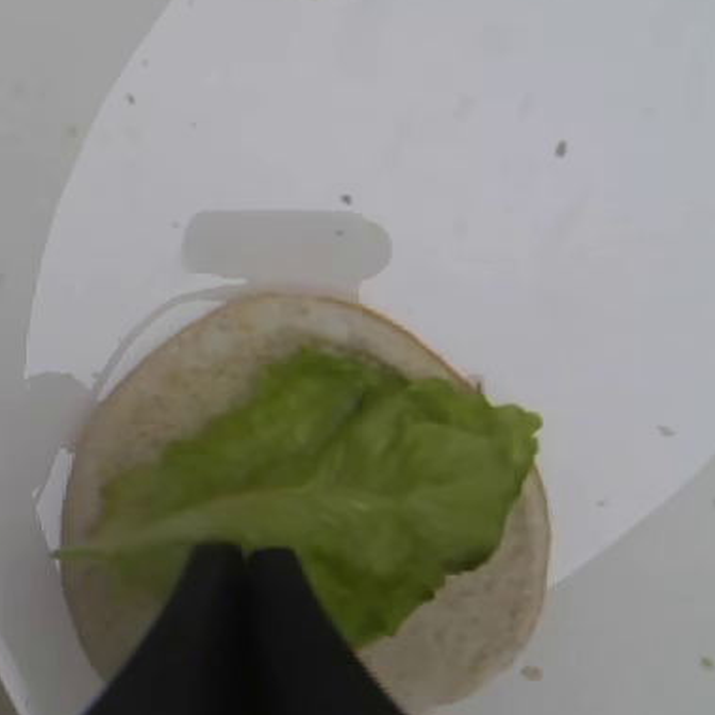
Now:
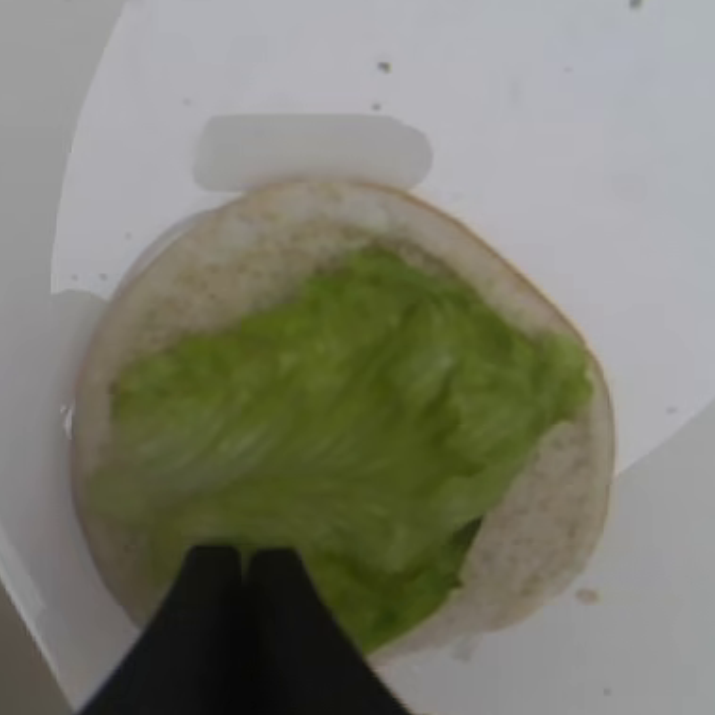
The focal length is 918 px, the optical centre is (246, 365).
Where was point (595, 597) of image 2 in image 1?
[539, 674]
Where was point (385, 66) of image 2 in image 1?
[348, 196]
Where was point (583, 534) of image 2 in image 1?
[524, 615]
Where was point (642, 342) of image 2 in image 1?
[574, 442]
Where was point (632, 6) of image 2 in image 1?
[559, 155]
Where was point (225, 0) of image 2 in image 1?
[210, 140]
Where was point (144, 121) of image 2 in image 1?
[136, 240]
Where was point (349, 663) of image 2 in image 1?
on the gripper
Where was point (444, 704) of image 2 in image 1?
out of view
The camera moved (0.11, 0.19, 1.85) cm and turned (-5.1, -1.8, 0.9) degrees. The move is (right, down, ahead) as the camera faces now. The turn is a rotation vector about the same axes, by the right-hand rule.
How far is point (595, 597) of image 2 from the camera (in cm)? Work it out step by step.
Same point in image 1: (539, 674)
Lens distortion: small
Corrected for the turn = (539, 674) rotated by (5.1, 1.8, -0.9) degrees = (567, 583)
Parallax in x = 567 - 595 = -28 px
Pixels from centre = 567 - 246 = 321 px
Depth = (focal length * move right - pixels from centre * move ahead) / parallax = (918 * 0.11 - 321 * 1.85) / (-28) = (100.98 - 593.85) / (-28) = -492.87 / (-28) = 17.6 cm
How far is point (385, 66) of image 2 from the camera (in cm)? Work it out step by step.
Same point in image 1: (348, 196)
Lens distortion: small
Corrected for the turn = (348, 196) rotated by (5.1, 1.8, -0.9) degrees = (376, 107)
Parallax in y = 107 - 66 = 41 px
Pixels from centre = 107 - 365 = -258 px
Depth = (focal length * move down - pixels from centre * move ahead) / parallax = (918 * 0.19 - (-258) * 1.85) / 41 = (174.42 - (-477.3)) / 41 = 651.72 / 41 = 15.9 cm
